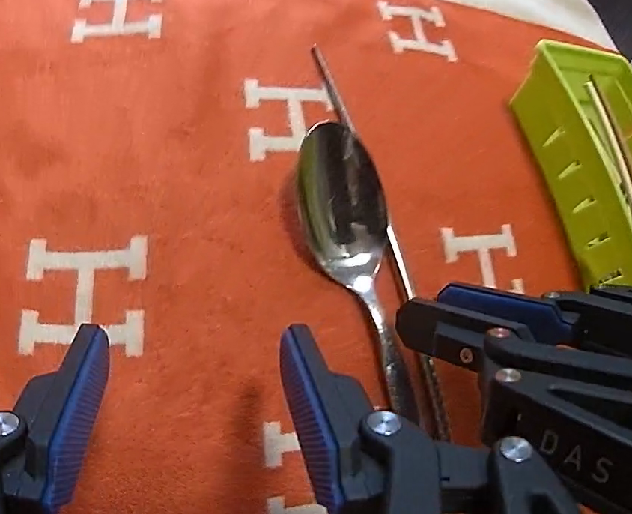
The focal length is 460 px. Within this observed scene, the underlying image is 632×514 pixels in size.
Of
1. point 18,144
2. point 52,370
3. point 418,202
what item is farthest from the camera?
point 418,202

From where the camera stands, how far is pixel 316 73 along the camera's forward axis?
0.715 feet

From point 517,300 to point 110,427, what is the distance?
0.500 ft

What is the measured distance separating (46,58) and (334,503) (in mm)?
215

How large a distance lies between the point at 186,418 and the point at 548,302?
0.446 ft

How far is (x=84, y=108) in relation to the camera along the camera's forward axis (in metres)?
0.18

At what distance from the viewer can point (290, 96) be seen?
0.21 meters

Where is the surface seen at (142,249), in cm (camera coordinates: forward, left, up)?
(16.4, 6.4, 0.3)

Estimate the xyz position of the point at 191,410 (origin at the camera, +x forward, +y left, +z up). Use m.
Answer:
(0.152, 0.041, -0.055)

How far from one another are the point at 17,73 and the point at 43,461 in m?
0.18

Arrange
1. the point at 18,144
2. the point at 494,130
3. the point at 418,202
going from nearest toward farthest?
the point at 18,144 → the point at 418,202 → the point at 494,130

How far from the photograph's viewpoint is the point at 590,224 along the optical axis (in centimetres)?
21.9

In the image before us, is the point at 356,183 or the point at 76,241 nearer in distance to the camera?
the point at 76,241

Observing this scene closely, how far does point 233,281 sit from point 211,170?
0.156 feet

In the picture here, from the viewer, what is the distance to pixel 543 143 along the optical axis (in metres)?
0.24

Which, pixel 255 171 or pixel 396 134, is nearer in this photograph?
pixel 255 171

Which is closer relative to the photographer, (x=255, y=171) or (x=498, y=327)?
(x=498, y=327)

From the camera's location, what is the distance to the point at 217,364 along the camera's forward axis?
0.526ft

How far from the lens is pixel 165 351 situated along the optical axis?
15.6 centimetres

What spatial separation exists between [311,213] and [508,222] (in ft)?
0.37

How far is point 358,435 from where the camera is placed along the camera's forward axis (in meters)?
0.08

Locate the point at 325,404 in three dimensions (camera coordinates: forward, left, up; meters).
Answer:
(0.087, -0.003, -0.029)

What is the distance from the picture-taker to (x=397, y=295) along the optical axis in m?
0.19
